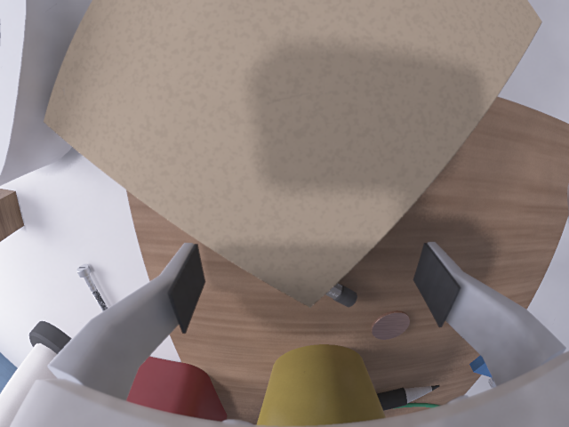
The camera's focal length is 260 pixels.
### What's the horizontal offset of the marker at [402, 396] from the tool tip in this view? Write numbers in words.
eight centimetres to the right

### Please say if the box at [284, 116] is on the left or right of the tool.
left

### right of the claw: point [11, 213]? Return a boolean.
false

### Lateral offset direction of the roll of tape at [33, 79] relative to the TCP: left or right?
left

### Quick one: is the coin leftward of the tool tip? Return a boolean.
false

